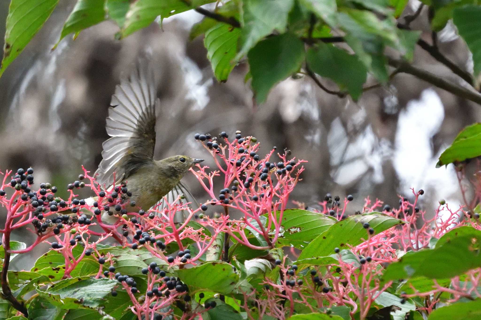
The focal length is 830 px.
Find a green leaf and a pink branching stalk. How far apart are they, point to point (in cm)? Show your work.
Green leaf: pixel (348, 233), depth ≈ 52.3 cm
Pink branching stalk: pixel (250, 188), depth ≈ 54.0 cm
Difference in the image plane ≈ 6.8 cm
Depth difference = 54.0 - 52.3 = 1.7 cm
Distance = √(difference in the image plane² + depth difference²) = √(6.8² + 1.7²) = 7.0 cm
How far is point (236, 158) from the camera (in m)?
0.563
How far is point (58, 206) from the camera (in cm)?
54.9
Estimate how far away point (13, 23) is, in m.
0.440
